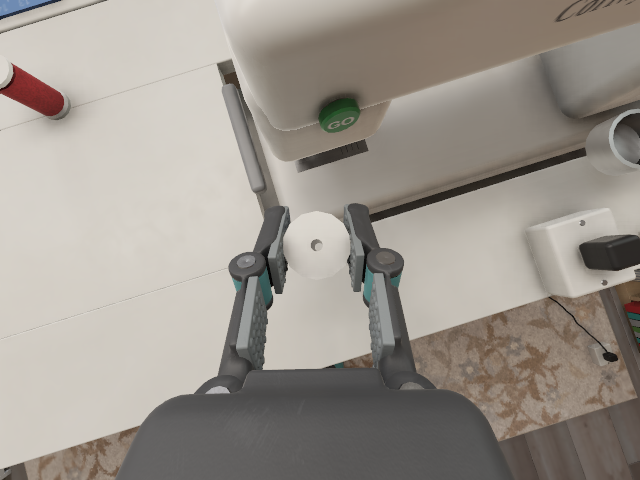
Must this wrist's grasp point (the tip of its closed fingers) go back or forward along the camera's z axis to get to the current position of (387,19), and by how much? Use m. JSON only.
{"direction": "back", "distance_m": 0.049}

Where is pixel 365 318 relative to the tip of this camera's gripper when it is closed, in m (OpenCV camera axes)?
(0.049, 0.083, 0.127)

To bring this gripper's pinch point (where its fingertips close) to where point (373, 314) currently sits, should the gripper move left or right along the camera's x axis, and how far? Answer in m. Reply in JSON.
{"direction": "right", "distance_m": 0.021}

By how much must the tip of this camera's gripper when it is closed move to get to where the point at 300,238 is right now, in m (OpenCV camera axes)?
(-0.008, 0.001, -0.016)

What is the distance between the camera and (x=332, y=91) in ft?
0.382

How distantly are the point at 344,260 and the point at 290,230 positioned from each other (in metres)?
0.030

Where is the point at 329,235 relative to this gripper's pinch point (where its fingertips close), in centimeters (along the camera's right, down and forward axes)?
(0.6, -0.1, -1.6)

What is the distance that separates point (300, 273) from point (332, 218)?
0.030 meters

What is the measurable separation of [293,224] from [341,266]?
31 millimetres

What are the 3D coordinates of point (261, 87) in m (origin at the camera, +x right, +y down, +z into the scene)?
(-0.024, -0.064, 0.105)

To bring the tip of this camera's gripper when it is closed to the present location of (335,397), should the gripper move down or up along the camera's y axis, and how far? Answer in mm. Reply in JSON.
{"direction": "down", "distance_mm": 34}

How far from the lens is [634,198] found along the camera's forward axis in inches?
10.45

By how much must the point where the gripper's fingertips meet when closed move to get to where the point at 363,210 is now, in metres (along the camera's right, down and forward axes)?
(0.025, -0.014, -0.004)

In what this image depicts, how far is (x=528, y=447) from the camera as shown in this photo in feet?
3.214

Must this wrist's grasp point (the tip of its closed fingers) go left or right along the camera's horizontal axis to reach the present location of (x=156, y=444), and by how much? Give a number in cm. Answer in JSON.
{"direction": "left", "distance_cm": 2.8}

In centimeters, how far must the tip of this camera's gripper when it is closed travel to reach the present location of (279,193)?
15.2

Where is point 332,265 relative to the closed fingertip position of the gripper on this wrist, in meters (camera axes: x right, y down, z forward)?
(0.008, 0.013, -0.016)

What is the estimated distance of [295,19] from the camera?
81mm

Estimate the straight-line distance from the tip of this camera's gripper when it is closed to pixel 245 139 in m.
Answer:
0.083

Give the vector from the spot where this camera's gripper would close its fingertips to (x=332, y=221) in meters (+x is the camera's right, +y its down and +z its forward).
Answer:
(0.008, -0.008, -0.015)
